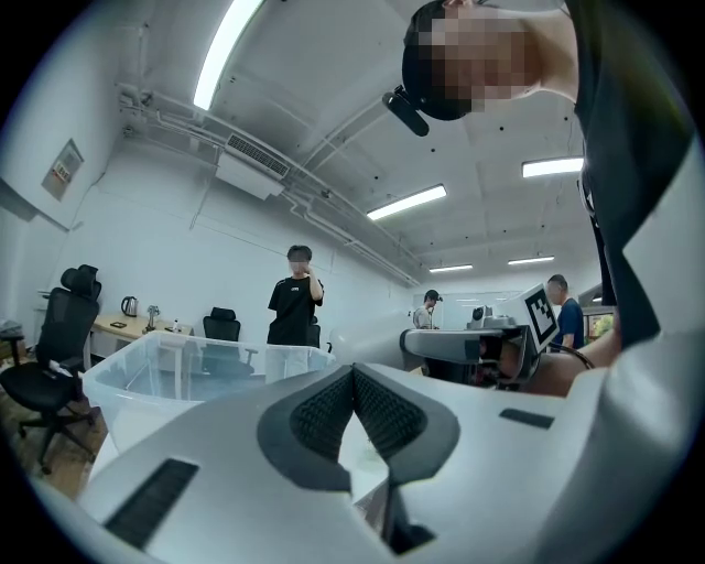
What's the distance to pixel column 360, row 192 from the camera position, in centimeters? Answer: about 311.6 centimeters
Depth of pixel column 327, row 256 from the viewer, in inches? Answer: about 141.0 inches
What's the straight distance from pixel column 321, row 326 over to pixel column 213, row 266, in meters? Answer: about 2.187 meters
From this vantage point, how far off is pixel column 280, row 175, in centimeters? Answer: about 193.9 centimeters
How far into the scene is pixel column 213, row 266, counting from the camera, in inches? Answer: about 77.2 inches
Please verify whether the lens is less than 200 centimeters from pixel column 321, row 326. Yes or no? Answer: no
